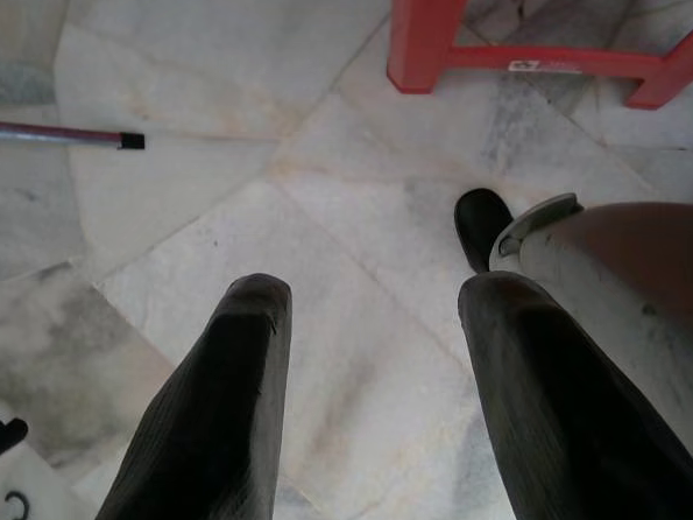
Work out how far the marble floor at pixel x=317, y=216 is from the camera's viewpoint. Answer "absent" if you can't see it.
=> 64.4 centimetres.
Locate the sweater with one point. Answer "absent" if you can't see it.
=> absent
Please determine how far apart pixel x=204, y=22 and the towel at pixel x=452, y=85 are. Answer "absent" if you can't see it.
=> absent
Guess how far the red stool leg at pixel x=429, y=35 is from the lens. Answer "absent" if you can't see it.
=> 42.7 centimetres.
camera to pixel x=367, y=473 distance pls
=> 67.7 centimetres.
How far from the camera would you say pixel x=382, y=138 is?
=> 62.0 centimetres.
